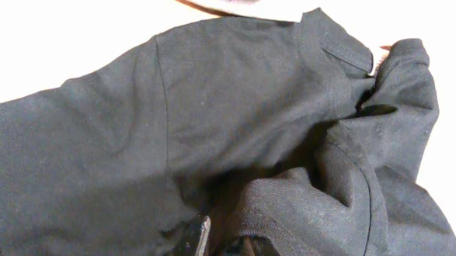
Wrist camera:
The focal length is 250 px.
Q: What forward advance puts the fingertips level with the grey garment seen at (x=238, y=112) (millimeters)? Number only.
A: 139
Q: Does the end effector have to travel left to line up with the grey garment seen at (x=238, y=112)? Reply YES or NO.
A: NO
